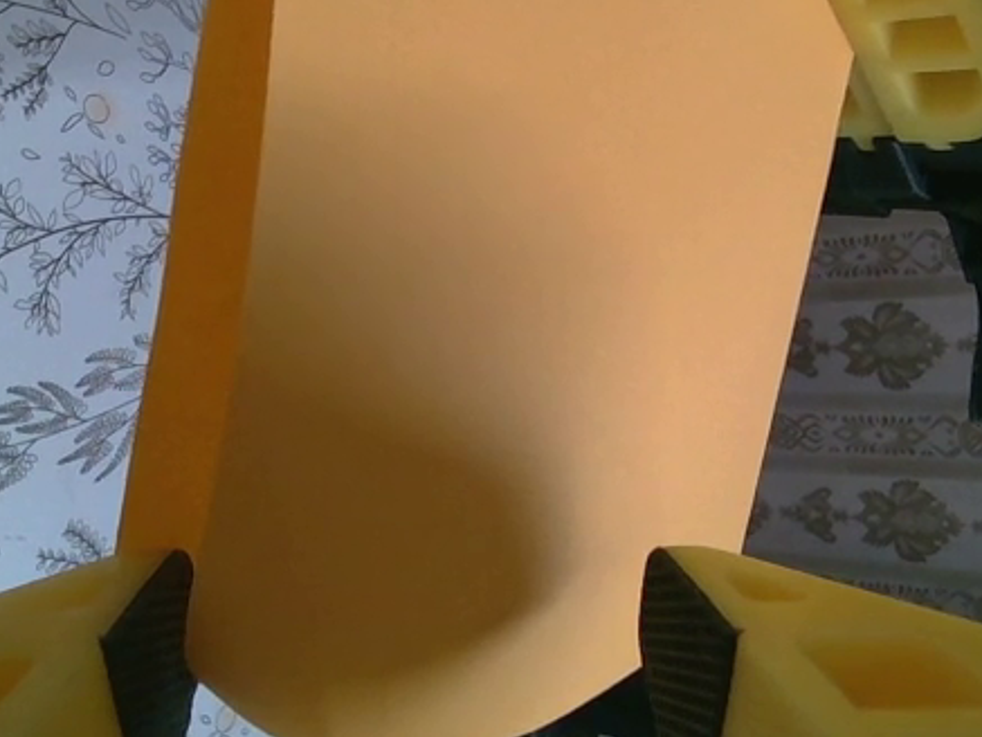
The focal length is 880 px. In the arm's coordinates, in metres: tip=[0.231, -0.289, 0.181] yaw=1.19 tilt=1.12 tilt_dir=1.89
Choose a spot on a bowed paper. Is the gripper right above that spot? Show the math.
Bowed paper: at (499, 286)
Where the gripper would land: (412, 586)
Error right in the image ≈ 0.001 m
Error up in the image ≈ 0.032 m
Image right, in the arm's axes = (cos(yaw), sin(yaw)) = (cos(1.19), sin(1.19)) = (0.372, 0.928)
Image up, in the arm's axes = (-sin(yaw), cos(yaw)) = (-0.928, 0.372)
Move = error right · image right + error up · image up = 0.001 · (0.372, 0.928) + 0.032 · (-0.928, 0.372) = (-0.029, 0.013) m
New position = tip + move = (0.231, -0.289) + (-0.029, 0.013) = (0.202, -0.276) m
Length of the move = √((-0.029)² + 0.013²) = 0.032 m
Lined up (within 0.02 m)? 0.032 ≥ 0.02, so no
